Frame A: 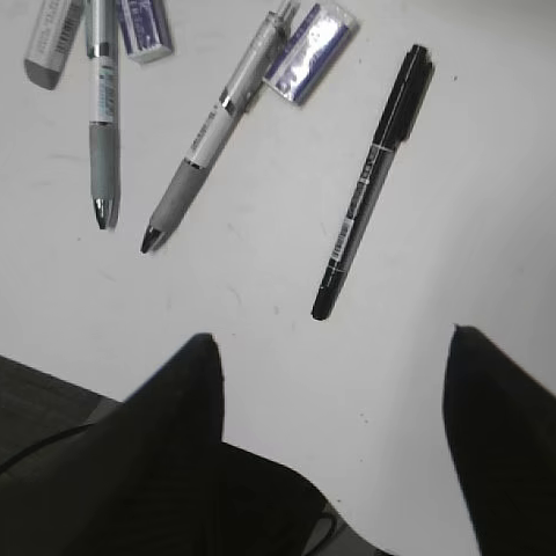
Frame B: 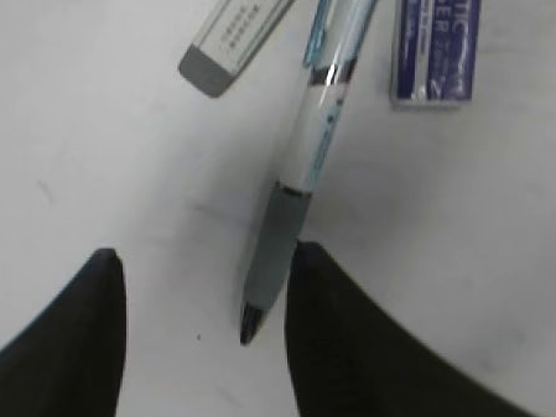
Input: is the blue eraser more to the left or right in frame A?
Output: left
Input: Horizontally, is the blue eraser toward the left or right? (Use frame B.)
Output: right
